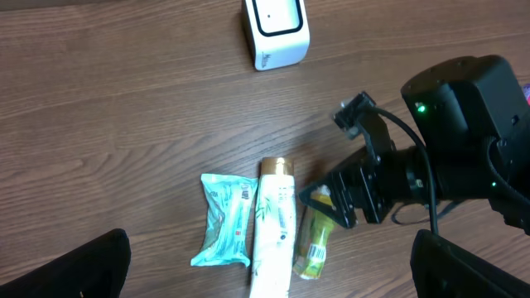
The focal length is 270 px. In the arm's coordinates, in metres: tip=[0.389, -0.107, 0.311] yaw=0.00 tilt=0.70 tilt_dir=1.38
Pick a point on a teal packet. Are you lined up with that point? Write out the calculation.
Teal packet: at (228, 189)
Spot straight below the gripper: (231, 219)
Offset right in the image ≈ -0.005 m
Offset up in the image ≈ 0.040 m
Image right, in the arm's axes = (cos(yaw), sin(yaw)) = (cos(0.00), sin(0.00)) = (1.000, 0.000)
Image up, in the arm's axes = (-sin(yaw), cos(yaw)) = (0.000, 1.000)
Move = offset right × image right + offset up × image up = -0.005 × (1.000, 0.000) + 0.040 × (0.000, 1.000) = (-0.005, 0.040) m
New position = tip + move = (0.389, -0.107) + (-0.005, 0.040) = (0.384, -0.067) m
Distance to move = √((-0.005)² + 0.040²) = 0.040 m
Lined up (within 0.02 m)? 0.040 ≥ 0.02, so no
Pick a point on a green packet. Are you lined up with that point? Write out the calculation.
Green packet: at (317, 223)
Spot straight below the gripper: (231, 219)
Offset right in the image ≈ 0.116 m
Offset up in the image ≈ -0.005 m
Image right, in the arm's axes = (cos(yaw), sin(yaw)) = (cos(0.00), sin(0.00)) = (1.000, 0.000)
Image up, in the arm's axes = (-sin(yaw), cos(yaw)) = (0.000, 1.000)
Move = offset right × image right + offset up × image up = 0.116 × (1.000, 0.000) + (-0.005) × (0.000, 1.000) = (0.116, -0.005) m
New position = tip + move = (0.389, -0.107) + (0.116, -0.005) = (0.505, -0.112) m
Distance to move = √(0.116² + (-0.005)²) = 0.116 m
Lined up (within 0.02 m)? 0.116 ≥ 0.02, so no
